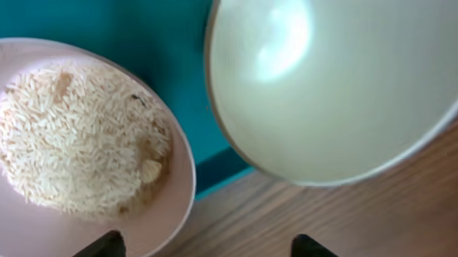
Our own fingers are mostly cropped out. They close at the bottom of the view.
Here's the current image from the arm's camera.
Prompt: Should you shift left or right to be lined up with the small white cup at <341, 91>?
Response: right

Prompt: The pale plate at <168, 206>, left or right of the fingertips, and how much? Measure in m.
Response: 0.021 m left

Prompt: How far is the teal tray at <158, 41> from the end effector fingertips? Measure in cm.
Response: 10.3 cm

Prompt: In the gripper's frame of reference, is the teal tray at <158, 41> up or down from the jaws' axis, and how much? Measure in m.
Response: 0.061 m up

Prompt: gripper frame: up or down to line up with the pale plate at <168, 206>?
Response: down

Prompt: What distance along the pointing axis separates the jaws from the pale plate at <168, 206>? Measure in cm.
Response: 4.7 cm

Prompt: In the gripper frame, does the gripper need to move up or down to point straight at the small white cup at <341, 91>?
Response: up

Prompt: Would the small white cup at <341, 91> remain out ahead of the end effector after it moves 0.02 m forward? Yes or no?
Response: yes

